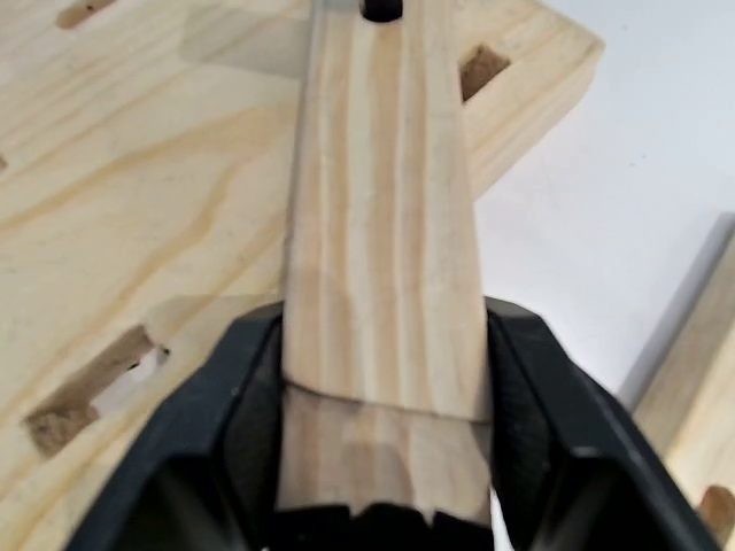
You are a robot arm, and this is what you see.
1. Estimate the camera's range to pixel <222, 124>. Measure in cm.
~11.1 centimetres
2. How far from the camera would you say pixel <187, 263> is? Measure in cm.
~9.8 centimetres
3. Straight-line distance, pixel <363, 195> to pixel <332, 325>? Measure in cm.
~3.6 centimetres
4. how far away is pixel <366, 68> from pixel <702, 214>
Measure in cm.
~13.0 centimetres
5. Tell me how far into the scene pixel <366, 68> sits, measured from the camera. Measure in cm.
~10.5 centimetres
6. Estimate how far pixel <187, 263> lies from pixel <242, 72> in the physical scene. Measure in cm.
~6.8 centimetres
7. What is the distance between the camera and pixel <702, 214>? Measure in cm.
~12.7 centimetres
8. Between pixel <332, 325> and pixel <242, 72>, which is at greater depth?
Pixel <242, 72>
